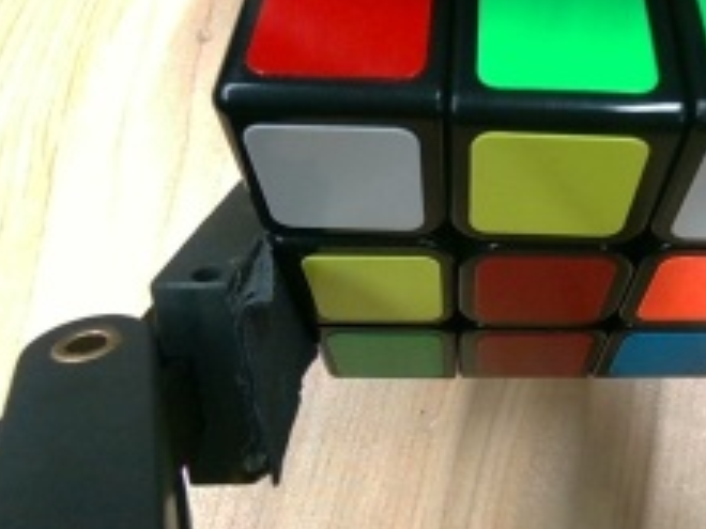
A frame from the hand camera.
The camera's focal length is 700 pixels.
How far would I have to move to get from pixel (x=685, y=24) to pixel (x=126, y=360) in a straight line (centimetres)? 6.3 centimetres
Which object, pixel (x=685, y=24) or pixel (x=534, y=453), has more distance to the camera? pixel (x=534, y=453)
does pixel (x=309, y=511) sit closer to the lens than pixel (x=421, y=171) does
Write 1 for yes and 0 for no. 0
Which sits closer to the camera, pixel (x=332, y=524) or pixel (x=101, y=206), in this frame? pixel (x=332, y=524)
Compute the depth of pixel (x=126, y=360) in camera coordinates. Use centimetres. 7.3 centimetres
